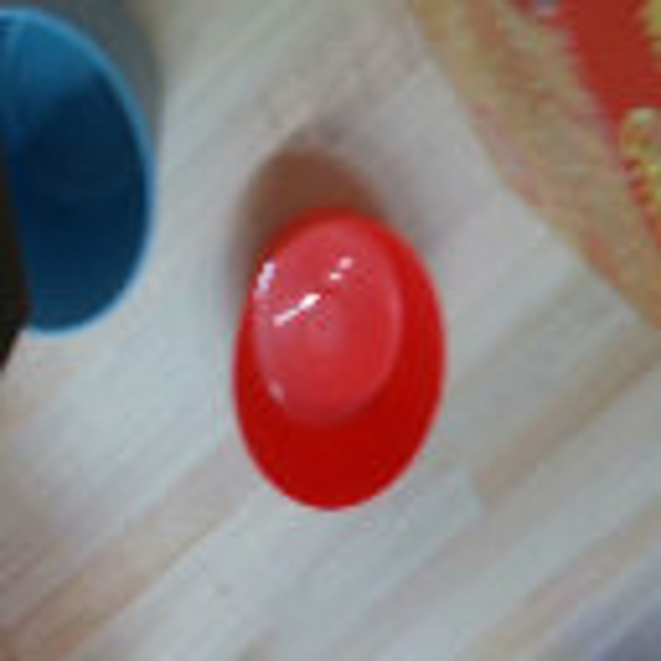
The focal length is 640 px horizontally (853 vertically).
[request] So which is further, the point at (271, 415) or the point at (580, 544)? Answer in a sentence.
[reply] That would be the point at (580, 544).
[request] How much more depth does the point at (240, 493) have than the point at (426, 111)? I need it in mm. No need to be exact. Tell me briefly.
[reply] 51mm behind.
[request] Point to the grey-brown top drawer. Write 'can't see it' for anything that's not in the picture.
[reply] can't see it
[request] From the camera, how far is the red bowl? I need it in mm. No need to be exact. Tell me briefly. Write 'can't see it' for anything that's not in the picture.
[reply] 370mm.
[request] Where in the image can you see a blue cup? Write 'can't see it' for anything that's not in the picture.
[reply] (64, 167)
